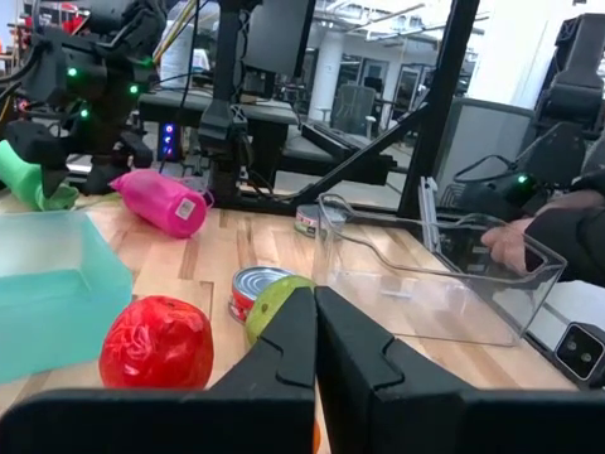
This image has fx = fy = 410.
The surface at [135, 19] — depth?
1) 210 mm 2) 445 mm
2) 445 mm
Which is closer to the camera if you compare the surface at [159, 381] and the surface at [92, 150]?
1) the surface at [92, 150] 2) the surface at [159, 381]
2) the surface at [159, 381]
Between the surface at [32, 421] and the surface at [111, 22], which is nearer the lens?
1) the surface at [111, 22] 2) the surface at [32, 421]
2) the surface at [32, 421]
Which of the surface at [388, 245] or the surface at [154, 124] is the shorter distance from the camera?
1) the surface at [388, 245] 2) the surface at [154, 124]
1) the surface at [388, 245]
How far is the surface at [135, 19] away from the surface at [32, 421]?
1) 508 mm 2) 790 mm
1) 508 mm
